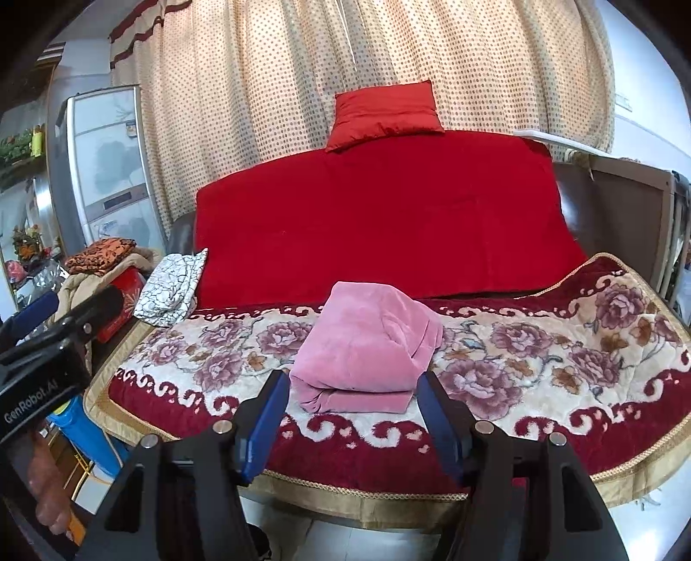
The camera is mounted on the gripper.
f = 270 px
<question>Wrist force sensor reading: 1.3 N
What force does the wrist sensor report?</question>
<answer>The wrist sensor reports a force of 1.3 N.</answer>
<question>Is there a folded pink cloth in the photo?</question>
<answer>Yes, there is.</answer>
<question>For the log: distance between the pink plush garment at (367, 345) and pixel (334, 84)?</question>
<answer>1135 mm</answer>
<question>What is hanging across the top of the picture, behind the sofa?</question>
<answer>A patterned curtain</answer>
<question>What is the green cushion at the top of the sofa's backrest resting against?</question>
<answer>The cushion is red, not green; it's against the curtain.</answer>
